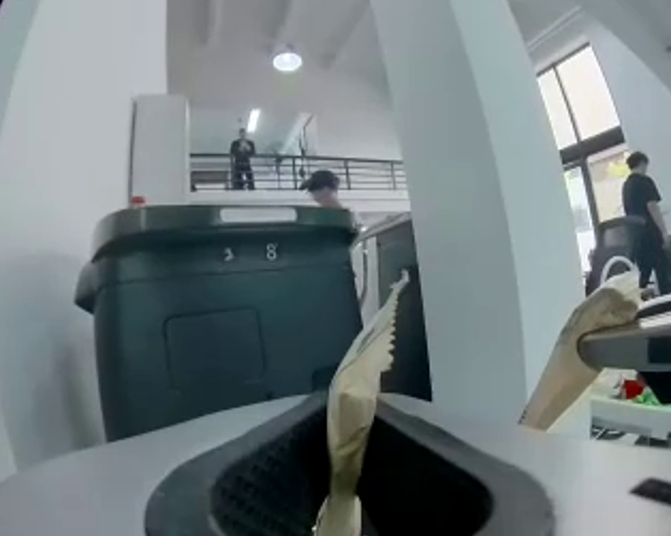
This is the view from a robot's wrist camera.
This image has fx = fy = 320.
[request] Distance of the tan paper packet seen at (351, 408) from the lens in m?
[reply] 0.1m
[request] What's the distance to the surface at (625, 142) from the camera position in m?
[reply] 3.8m
